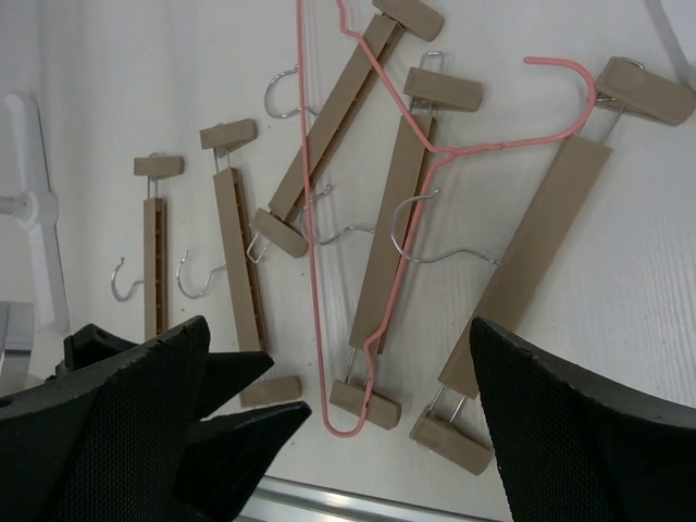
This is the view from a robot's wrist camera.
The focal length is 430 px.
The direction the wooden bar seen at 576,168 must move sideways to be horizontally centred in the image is left.
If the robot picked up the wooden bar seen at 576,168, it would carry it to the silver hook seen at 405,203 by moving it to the left in the frame.
